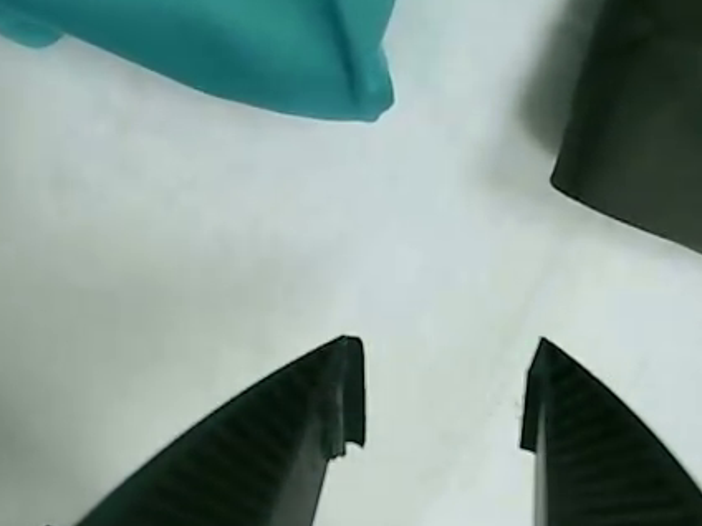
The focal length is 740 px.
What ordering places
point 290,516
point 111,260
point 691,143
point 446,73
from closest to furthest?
point 290,516 → point 691,143 → point 446,73 → point 111,260

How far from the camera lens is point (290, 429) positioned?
0.109 meters

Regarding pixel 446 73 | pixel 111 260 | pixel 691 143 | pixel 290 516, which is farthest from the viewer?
pixel 111 260

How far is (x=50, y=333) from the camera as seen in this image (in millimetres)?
212

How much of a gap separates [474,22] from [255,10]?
0.157 feet

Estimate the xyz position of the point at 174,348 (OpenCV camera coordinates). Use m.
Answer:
(-0.048, 0.024, 0.210)

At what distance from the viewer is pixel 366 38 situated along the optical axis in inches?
6.47

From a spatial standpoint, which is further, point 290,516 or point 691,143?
point 691,143

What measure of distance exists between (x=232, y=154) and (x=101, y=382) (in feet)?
0.264

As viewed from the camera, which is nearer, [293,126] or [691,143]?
[691,143]

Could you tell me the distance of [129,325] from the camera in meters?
0.208

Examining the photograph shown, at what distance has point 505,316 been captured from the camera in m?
0.195

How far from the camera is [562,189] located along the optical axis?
0.156 meters

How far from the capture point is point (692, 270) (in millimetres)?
184

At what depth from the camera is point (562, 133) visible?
17.2 cm

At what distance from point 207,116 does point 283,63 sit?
2.6 centimetres

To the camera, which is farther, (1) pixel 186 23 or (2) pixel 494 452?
(2) pixel 494 452

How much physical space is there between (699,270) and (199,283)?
0.424 feet

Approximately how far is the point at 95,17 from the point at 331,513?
0.504 ft

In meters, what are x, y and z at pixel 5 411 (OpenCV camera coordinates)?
(-0.099, 0.043, 0.225)

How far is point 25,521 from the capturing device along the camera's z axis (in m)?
0.244

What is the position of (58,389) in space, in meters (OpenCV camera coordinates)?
(-0.083, 0.036, 0.220)

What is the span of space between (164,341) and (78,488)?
0.062m
